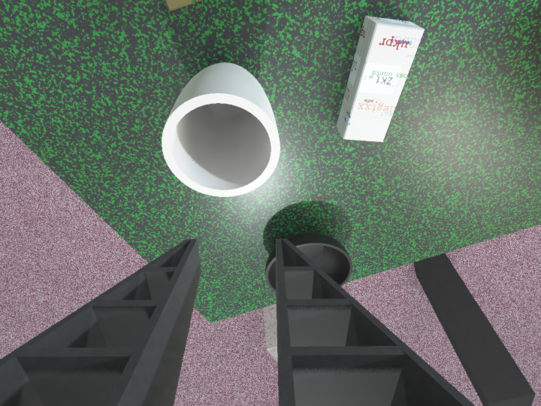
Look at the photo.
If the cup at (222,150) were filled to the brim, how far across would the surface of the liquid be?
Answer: 0.049 m
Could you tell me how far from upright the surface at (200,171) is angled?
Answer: 1 deg
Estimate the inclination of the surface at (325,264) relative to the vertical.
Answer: 49 deg
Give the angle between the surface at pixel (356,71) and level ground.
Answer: 90 deg
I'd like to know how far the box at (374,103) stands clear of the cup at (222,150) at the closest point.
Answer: 0.058 m
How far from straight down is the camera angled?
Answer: 39 deg
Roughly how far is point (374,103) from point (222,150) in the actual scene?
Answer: 0.105 m
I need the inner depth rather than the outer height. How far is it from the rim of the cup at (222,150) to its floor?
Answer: 0.075 m
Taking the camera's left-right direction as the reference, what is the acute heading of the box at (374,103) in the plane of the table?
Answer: 83 deg
